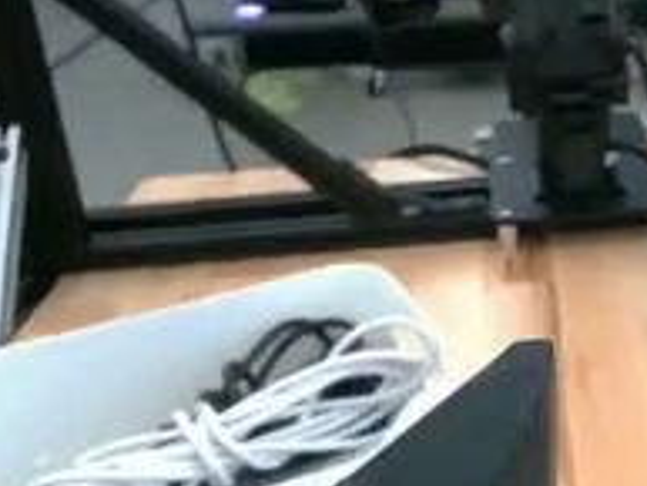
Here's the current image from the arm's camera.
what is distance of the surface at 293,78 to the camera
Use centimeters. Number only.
130.9
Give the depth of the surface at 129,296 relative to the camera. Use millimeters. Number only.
785
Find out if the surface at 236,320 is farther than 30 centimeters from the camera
yep
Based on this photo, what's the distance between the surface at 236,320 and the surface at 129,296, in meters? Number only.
0.237
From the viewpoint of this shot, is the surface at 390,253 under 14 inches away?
nope
